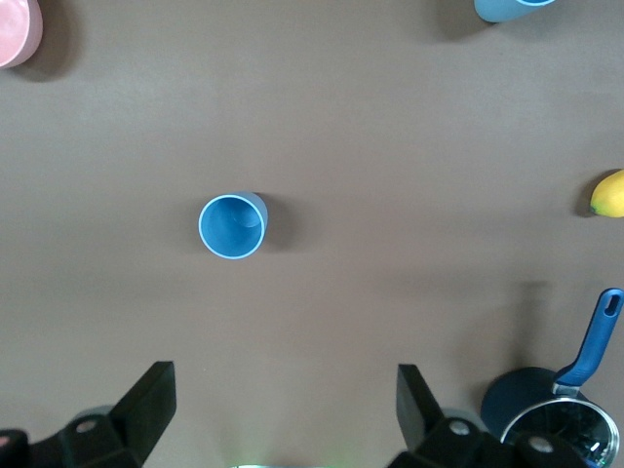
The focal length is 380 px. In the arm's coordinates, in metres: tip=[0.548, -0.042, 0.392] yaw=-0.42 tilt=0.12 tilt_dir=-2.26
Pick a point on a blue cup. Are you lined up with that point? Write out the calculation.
Blue cup: at (235, 218)
Spot straight below the gripper: (312, 214)
Gap right in the image ≈ -0.112 m
Gap up in the image ≈ -0.004 m
Image right, in the arm's axes = (cos(yaw), sin(yaw)) = (cos(-0.42), sin(-0.42)) = (0.913, -0.408)
Image up, in the arm's axes = (-sin(yaw), cos(yaw)) = (0.408, 0.913)
Move = gap right × image right + gap up × image up = -0.112 × (0.913, -0.408) + (-0.004) × (0.408, 0.913) = (-0.104, 0.042) m
New position = tip + move = (0.548, -0.042) + (-0.104, 0.042) = (0.444, 0.000) m
Distance to move = √((-0.104)² + 0.042²) = 0.112 m
Lined up (within 0.02 m)? 0.112 ≥ 0.02, so no
